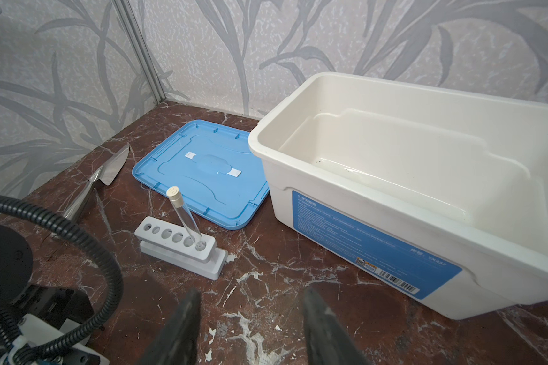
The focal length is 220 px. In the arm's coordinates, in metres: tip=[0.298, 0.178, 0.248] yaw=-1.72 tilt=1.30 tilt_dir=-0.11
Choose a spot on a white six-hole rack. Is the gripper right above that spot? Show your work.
White six-hole rack: at (178, 244)
Going straight down, the gripper lands: below the image
Gap right in the image: about -0.132 m
Gap up in the image: about 0.145 m
Image right, in the arm's axes = (cos(yaw), sin(yaw)) = (cos(-1.72), sin(-1.72)) = (-0.149, -0.989)
Image up, in the arm's axes = (-sin(yaw), cos(yaw)) = (0.989, -0.149)
Move = gap right * image right + gap up * image up = -0.132 * (-0.149, -0.989) + 0.145 * (0.989, -0.149) = (0.163, 0.109) m
New position = tip + move = (0.298, 0.178) + (0.163, 0.109) = (0.461, 0.287) m
Distance to move = sqrt(0.163^2 + 0.109^2) = 0.196 m
Lined up (within 0.02 m)? 0.196 >= 0.02, so no
